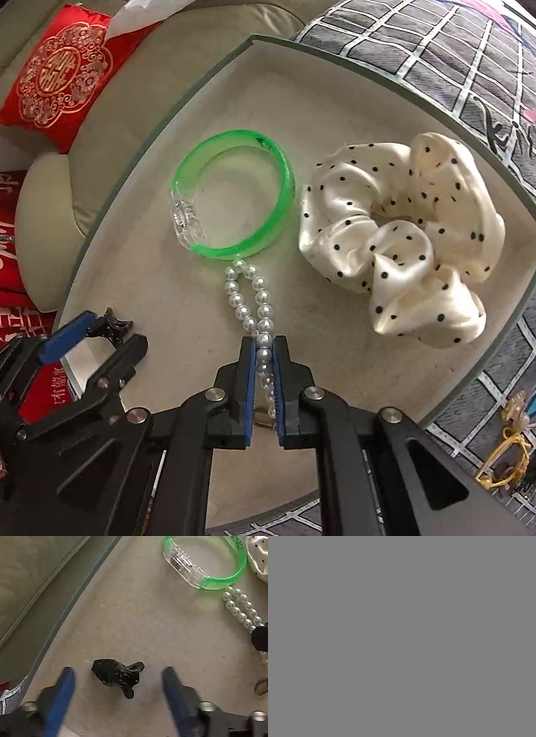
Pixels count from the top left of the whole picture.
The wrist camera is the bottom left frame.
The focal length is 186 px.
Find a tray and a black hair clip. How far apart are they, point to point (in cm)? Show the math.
Tray: at (116, 613), depth ≈ 14.1 cm
Black hair clip: at (116, 676), depth ≈ 11.6 cm
Offset across the image ≈ 4.2 cm
Depth offset = 14.1 − 11.6 = 2.5 cm
Distance = √(offset across the image² + depth offset²) = √(4.2² + 2.5²) = 4.9 cm
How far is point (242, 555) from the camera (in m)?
0.133
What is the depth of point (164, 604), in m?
0.139
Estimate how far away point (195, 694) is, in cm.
8.4
